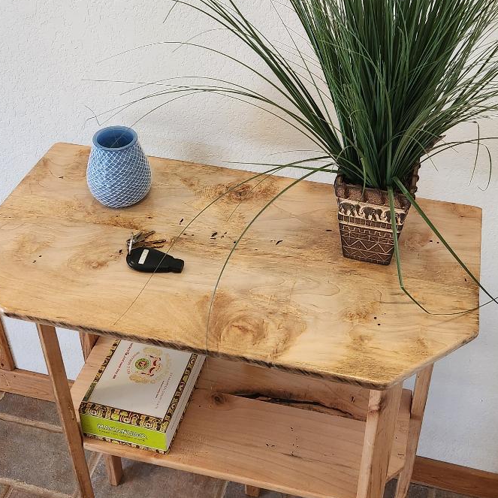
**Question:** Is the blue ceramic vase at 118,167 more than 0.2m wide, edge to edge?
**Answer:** No.

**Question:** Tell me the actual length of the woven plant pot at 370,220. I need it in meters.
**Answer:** 0.14m.

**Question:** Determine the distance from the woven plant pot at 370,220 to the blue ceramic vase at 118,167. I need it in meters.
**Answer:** 0.37m.

